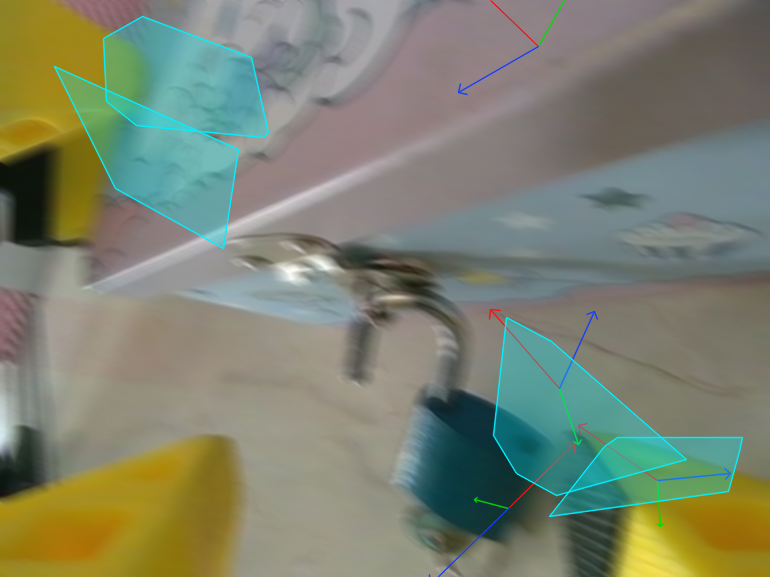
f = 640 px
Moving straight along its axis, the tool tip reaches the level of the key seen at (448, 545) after 23 millimeters.
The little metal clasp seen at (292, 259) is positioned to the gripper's left.
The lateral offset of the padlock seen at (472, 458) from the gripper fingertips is 14 millimeters to the right.
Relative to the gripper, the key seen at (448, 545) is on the right.
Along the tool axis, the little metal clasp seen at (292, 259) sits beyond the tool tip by 22 millimeters.
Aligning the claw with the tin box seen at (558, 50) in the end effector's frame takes 12 millimeters to the right and 63 millimeters up.
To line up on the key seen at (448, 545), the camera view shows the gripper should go down.
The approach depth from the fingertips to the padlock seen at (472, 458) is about 18 millimeters.
